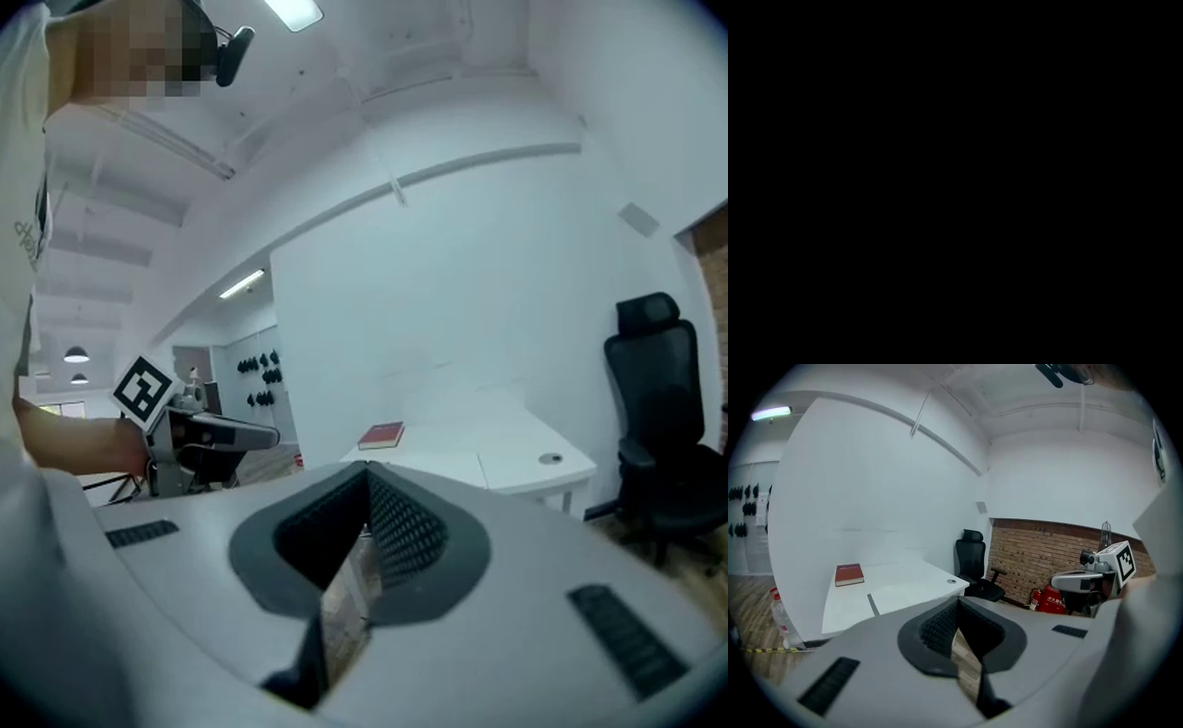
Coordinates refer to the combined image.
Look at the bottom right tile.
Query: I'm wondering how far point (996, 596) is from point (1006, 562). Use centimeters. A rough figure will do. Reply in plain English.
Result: Straight-line distance, point (1006, 562) to point (996, 596): 74cm.
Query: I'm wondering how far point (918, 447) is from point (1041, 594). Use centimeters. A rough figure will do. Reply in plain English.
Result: Straight-line distance, point (1041, 594) to point (918, 447): 230cm.
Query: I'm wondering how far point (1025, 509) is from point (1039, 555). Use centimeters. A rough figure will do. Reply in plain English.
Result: Straight-line distance, point (1039, 555) to point (1025, 509): 71cm.
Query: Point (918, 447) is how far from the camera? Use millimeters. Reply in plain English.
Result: From where the picture was taken, point (918, 447) is about 793mm away.
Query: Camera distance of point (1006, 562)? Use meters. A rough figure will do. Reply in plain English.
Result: The camera sees point (1006, 562) at a depth of 1.68m.
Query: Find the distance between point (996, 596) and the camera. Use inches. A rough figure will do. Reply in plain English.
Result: The camera sees point (996, 596) at a depth of 44in.
